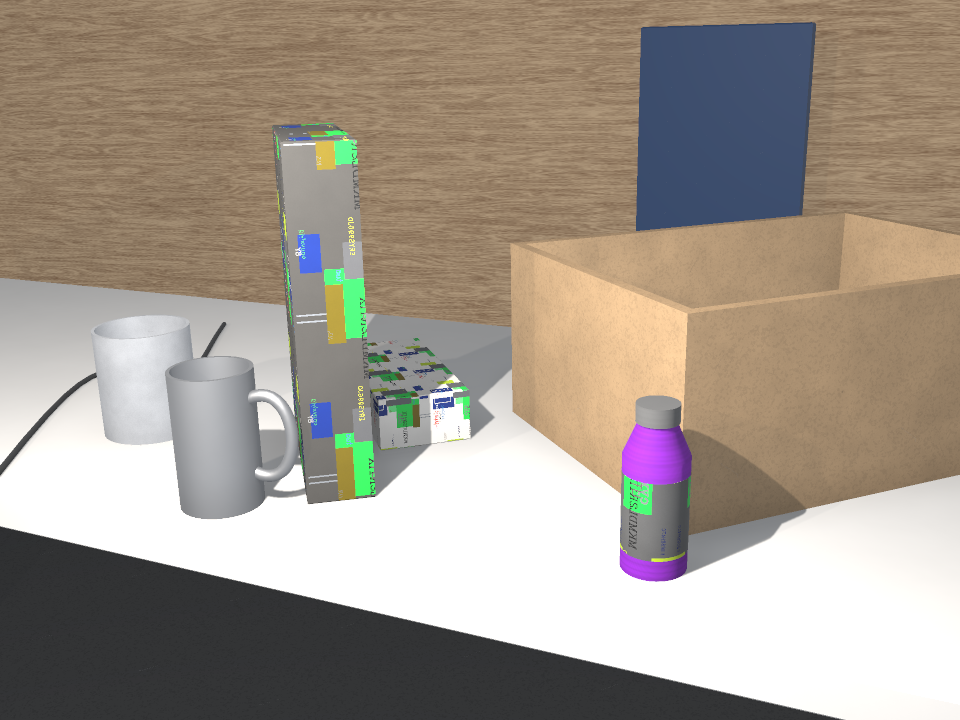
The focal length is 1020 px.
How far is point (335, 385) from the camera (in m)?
0.792
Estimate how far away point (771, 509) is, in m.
0.776
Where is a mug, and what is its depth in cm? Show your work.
Pixel: (222, 436)
Edges: (226, 356), (244, 513)
Size in pixels = sqrt((244 - 226)^2 + (513 - 356)^2) = 158 px
True size: about 12.7 cm
Distance from the camera = focal length * true size / size in pixels = 1020 * 12.7 / 158 = 82.0 cm
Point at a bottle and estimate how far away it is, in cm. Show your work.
Pixel: (655, 493)
Edges: (652, 581), (659, 395)
Size in pixels = sqrt((659 - 652)^2 + (581 - 395)^2) = 186 px
True size: about 12.6 cm
Distance from the camera = focal length * true size / size in pixels = 1020 * 12.6 / 186 = 69.1 cm
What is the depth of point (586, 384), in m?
0.855
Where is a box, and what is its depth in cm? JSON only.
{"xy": [414, 396], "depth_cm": 91.7}
